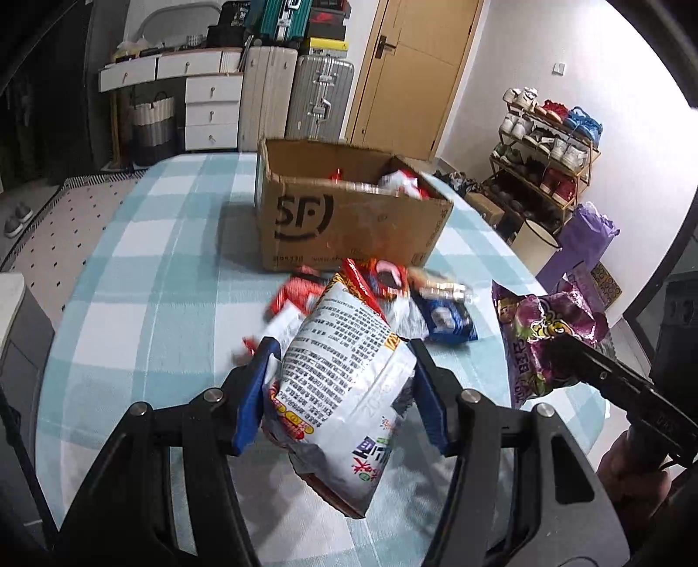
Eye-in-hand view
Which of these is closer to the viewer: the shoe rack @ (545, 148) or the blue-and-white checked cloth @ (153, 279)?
the blue-and-white checked cloth
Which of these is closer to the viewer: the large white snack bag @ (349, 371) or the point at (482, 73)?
the large white snack bag @ (349, 371)
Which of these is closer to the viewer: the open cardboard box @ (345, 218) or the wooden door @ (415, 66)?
the open cardboard box
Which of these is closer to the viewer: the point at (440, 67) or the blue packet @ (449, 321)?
the blue packet @ (449, 321)
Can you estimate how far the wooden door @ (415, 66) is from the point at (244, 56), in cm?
177.6 centimetres or so.
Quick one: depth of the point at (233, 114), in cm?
Somewhere near 161.9 centimetres.
